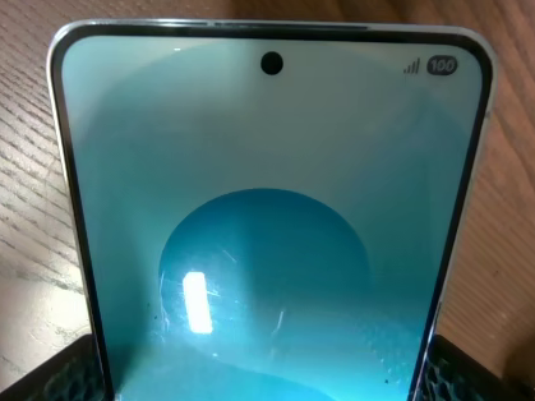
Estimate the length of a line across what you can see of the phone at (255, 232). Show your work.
True size ≈ 7.1 cm
Endpoints: (77, 232), (456, 232)
Size in pixels = 456 − 77 = 379 px
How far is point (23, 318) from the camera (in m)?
0.220
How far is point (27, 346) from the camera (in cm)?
22.8
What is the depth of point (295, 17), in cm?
17.8
